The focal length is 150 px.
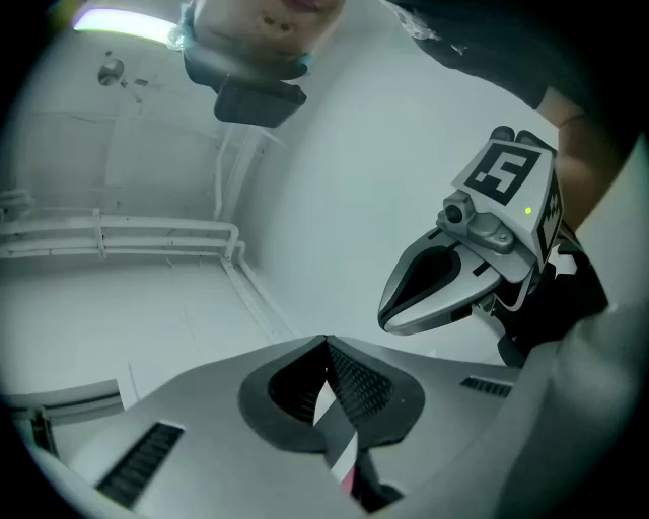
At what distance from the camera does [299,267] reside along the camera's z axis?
1465 mm

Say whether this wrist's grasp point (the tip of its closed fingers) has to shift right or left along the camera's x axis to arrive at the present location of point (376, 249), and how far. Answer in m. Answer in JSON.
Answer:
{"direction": "right", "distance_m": 0.369}

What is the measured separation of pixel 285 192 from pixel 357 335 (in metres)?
1.55

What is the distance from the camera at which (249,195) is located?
1865 millimetres

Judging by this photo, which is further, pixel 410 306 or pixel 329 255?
pixel 329 255

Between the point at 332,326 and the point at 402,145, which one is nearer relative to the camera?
the point at 402,145

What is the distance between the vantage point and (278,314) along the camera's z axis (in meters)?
1.34

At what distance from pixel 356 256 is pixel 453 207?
105.8 centimetres

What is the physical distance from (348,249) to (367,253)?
0.524ft

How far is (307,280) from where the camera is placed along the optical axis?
4.644 ft

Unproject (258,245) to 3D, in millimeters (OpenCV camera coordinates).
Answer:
(-823, -173, 1794)

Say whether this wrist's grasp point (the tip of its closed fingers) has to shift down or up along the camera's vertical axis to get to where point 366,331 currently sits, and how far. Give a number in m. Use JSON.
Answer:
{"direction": "down", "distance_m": 0.518}

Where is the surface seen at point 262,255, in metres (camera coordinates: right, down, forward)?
(-0.755, -0.047, 1.763)

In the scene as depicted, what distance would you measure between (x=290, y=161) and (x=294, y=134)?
1.222 feet

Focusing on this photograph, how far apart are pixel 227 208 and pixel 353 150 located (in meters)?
1.63

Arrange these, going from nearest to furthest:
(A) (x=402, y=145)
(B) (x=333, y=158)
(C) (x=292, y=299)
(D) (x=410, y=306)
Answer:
1. (D) (x=410, y=306)
2. (A) (x=402, y=145)
3. (B) (x=333, y=158)
4. (C) (x=292, y=299)

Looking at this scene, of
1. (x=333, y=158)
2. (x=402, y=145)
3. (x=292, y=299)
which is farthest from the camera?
(x=292, y=299)

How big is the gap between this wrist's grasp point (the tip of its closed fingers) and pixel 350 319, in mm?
1192

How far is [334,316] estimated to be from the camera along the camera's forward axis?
50.40 inches

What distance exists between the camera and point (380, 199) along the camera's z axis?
41.65 inches

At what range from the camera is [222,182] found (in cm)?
156.9

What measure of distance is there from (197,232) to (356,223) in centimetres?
161.2

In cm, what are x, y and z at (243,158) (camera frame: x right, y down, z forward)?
(-97.6, -122.1, 152.4)

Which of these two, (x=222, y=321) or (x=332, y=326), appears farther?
(x=332, y=326)

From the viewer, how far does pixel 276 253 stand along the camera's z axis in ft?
5.36

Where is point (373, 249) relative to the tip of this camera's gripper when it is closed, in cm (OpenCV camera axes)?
(35.0, -12.7, 99.0)

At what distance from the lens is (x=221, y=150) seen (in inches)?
51.70
